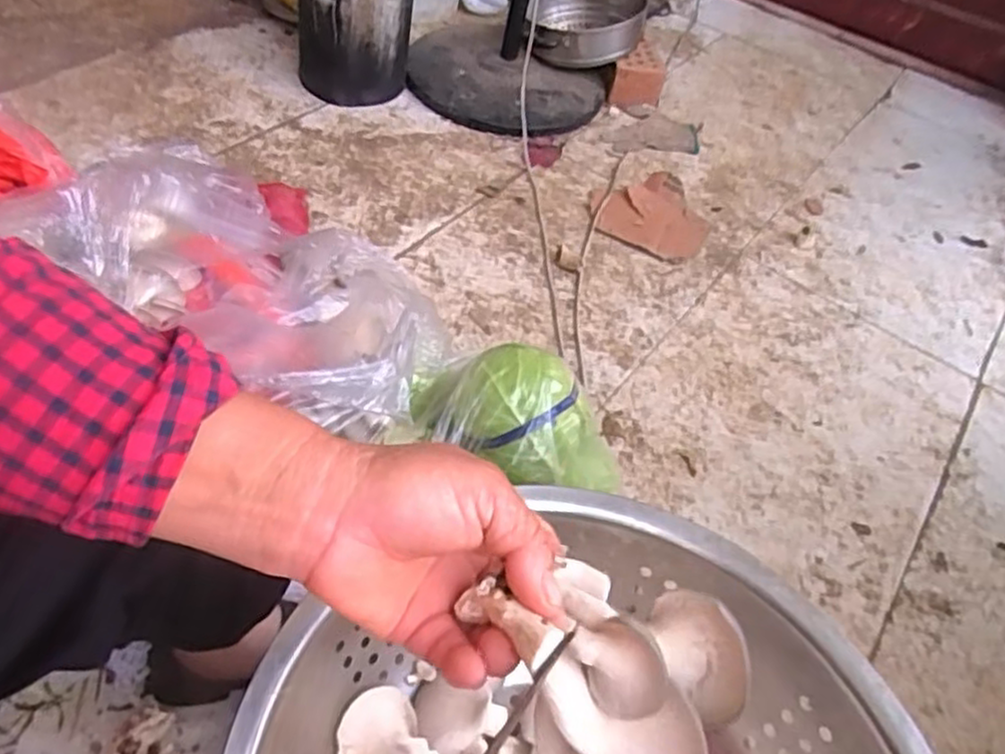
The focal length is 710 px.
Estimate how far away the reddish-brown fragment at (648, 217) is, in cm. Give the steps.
Opposite edges: (595, 226), (708, 226)
Real size ≈ 20.3 cm
Size in the image = 708 − 595 = 113 px
Depth = focal length × real size ÷ size in the image = 710 × 20.3 ÷ 113 = 127.5 cm
